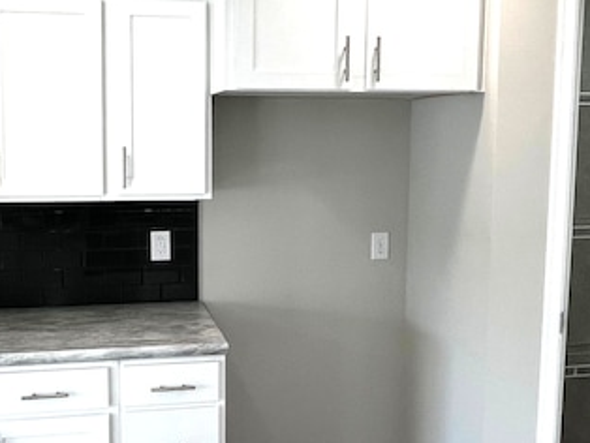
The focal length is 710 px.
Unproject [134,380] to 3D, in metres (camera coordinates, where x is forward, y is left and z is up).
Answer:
(2.44, 0.56, -0.55)

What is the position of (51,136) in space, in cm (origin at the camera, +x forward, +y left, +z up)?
(250, 89, 31)

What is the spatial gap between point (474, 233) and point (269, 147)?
0.92m

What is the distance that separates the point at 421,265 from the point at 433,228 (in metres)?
0.20

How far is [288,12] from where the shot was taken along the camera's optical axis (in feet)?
8.04

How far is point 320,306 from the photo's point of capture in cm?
323

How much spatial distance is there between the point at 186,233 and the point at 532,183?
4.59ft

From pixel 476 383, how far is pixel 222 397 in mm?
957

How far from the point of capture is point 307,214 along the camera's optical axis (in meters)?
3.16

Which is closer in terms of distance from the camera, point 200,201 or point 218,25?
point 218,25

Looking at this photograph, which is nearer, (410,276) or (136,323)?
(136,323)

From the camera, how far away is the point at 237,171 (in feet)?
9.98

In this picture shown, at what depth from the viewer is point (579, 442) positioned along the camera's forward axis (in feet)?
12.3

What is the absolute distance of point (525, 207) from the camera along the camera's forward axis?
2.56 m

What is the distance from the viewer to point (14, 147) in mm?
2470

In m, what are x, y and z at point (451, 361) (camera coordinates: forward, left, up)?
(2.93, -0.62, -0.56)

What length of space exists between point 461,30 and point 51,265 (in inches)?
73.0

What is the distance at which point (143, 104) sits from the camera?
2590mm

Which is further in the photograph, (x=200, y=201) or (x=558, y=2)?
(x=200, y=201)

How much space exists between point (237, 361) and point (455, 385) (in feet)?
3.02

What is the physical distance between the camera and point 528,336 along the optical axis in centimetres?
260
